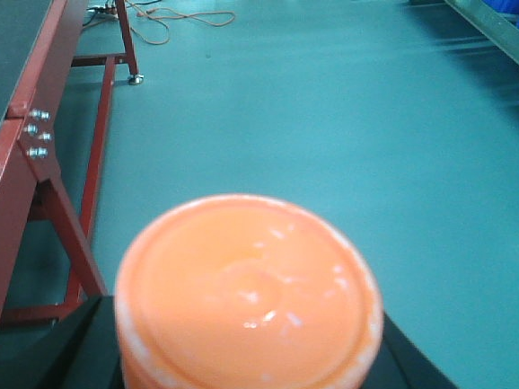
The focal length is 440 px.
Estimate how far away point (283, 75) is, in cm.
215.9
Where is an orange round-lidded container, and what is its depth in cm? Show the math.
Location: (248, 301)
Edges: (115, 313), (382, 313)
Apparent size = 382 − 115 = 267 px
True size ≈ 5.1 cm
Depth = focal length × true size ÷ apparent size = 440 × 5.1 ÷ 267 = 8.4 cm
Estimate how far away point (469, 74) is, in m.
2.067
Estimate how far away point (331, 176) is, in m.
1.639
